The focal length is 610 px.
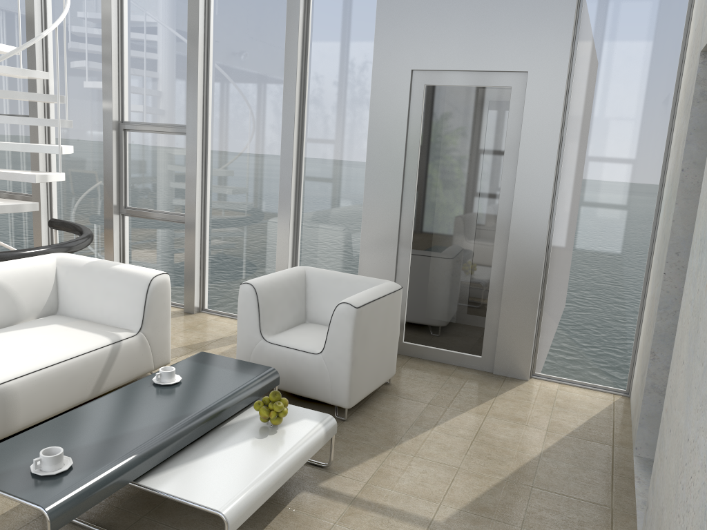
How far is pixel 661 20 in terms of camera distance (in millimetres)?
3772

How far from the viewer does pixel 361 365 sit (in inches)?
138

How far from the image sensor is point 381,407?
3727mm

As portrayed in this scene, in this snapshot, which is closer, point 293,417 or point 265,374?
point 293,417

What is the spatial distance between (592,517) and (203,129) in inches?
160

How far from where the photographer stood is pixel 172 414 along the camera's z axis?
2.59 m

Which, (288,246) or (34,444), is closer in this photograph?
(34,444)

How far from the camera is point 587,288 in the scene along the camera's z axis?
165 inches

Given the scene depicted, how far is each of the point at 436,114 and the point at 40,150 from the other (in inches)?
117

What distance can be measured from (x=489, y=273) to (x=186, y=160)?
8.82ft

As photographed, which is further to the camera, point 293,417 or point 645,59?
point 645,59

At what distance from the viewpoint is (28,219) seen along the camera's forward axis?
6188 mm

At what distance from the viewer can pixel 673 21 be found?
3.75 metres

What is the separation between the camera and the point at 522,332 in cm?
429

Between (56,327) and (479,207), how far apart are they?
2831 mm

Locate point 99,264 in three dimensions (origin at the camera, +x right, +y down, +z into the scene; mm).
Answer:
(-1617, -2, 3892)

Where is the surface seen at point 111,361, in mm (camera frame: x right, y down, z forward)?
(-1370, 545, 3467)

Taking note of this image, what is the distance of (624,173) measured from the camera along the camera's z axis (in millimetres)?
3985

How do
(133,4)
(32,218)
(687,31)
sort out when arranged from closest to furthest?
(687,31) < (133,4) < (32,218)

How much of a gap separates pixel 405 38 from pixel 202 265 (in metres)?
2.58

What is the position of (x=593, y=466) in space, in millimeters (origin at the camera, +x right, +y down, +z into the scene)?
(1244, 1047, 3176)

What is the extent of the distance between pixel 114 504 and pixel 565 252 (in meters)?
3.14

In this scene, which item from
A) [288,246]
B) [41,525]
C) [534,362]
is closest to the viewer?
[41,525]
